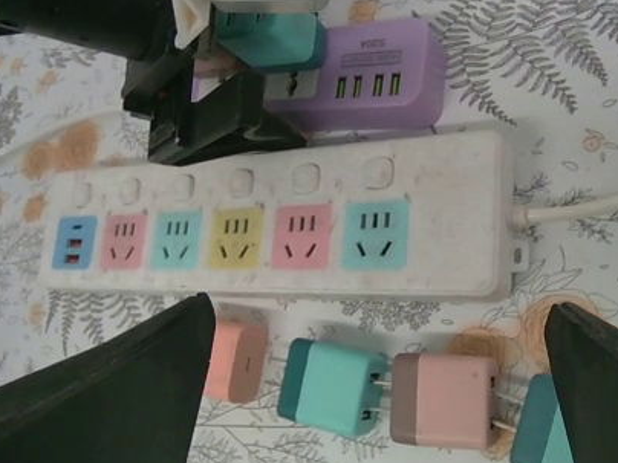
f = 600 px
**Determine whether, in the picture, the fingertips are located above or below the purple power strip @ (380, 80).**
Below.

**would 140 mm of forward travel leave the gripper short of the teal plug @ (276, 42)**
Yes.

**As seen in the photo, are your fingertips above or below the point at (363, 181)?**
Below.

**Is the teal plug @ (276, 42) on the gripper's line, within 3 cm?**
No.

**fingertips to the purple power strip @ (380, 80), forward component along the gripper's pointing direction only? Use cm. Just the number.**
18.3

